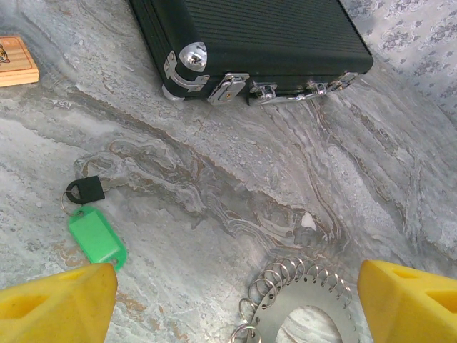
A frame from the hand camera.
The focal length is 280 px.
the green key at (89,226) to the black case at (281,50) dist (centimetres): 22.1
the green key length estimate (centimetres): 4.9
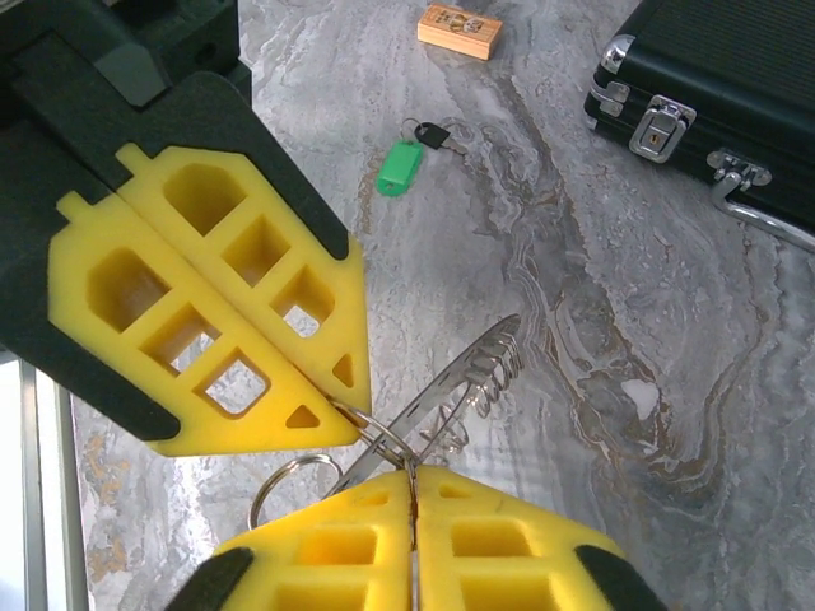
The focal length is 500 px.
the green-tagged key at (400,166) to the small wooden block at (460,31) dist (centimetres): 13.0
